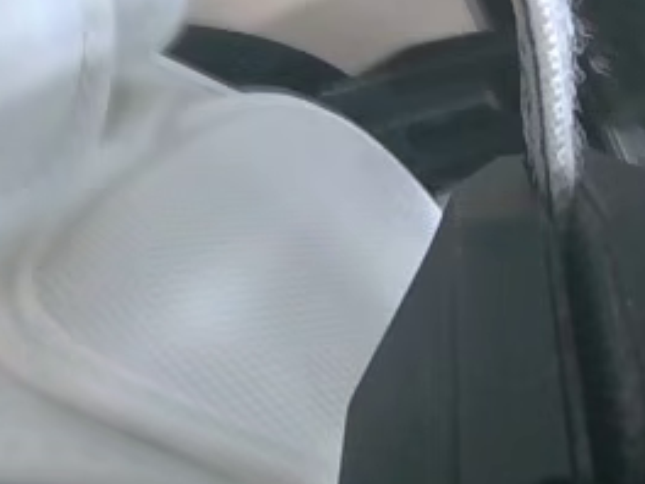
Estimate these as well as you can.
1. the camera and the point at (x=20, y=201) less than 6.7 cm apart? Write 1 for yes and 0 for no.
0
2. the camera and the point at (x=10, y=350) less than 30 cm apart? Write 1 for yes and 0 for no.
1
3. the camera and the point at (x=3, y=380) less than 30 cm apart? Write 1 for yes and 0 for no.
1
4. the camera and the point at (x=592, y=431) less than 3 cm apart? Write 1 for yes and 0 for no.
0
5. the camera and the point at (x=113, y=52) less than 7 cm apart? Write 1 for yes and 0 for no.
0
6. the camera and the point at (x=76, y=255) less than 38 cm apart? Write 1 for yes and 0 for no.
1
